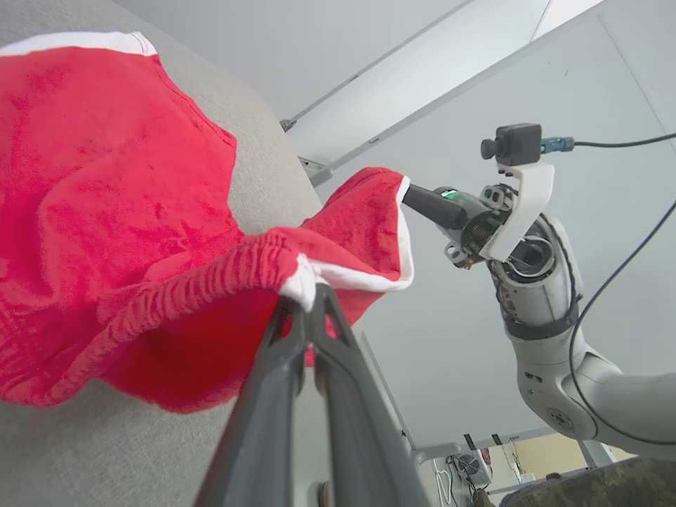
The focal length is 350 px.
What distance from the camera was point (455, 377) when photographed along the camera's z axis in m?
1.01

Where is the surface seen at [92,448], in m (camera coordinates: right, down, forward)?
(-0.125, 0.099, 0.159)

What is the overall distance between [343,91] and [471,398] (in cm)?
104.4

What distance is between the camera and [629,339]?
0.89 meters

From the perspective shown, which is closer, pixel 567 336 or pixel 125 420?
pixel 125 420

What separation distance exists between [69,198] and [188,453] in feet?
0.57

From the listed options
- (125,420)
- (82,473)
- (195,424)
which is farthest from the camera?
(195,424)

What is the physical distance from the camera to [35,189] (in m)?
0.17

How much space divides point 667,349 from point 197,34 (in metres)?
1.36

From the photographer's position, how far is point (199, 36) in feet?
2.53

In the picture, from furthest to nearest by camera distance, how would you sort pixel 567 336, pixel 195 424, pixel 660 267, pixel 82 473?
pixel 660 267
pixel 567 336
pixel 195 424
pixel 82 473

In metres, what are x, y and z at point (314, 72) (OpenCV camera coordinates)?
(-0.071, -0.538, 1.041)

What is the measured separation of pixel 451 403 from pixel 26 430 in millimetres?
1054

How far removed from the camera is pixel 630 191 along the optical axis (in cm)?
87.3

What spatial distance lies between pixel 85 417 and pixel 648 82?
1.20 metres

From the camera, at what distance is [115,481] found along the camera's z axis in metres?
0.16

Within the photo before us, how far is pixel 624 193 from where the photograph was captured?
87.6 centimetres

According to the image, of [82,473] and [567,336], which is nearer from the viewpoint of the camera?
[82,473]

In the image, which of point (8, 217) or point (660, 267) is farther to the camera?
point (660, 267)

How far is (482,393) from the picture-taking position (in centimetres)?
99.5

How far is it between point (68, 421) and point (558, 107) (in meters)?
1.13

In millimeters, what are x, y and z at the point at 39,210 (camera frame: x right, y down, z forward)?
(-156, -23, 167)

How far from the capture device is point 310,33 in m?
0.90
